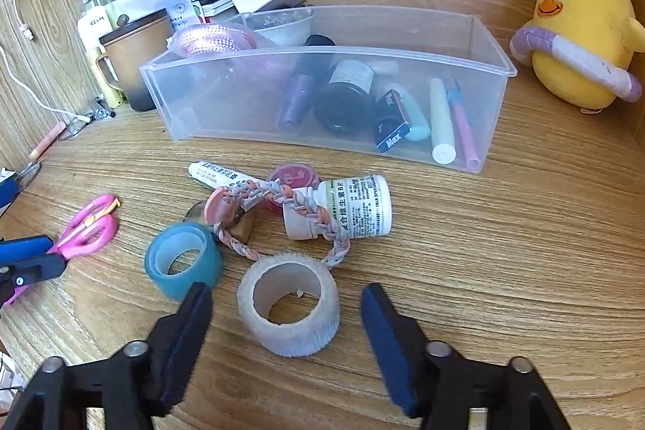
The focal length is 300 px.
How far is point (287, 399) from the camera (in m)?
0.102
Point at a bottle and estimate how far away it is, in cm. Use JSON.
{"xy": [343, 103], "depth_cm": 17.0}
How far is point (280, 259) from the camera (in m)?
0.119
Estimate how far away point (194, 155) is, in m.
0.236
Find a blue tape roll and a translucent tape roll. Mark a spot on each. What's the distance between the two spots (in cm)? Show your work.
Blue tape roll: at (177, 240), depth ≈ 15.5 cm
Translucent tape roll: at (272, 277), depth ≈ 12.1 cm
Gap in the image plane ≈ 5.4 cm
Depth gap = 15.5 - 12.1 = 3.4 cm
Straight-line distance = √(gap in the image plane² + depth gap²) = √(5.4² + 3.4²) = 6.4 cm
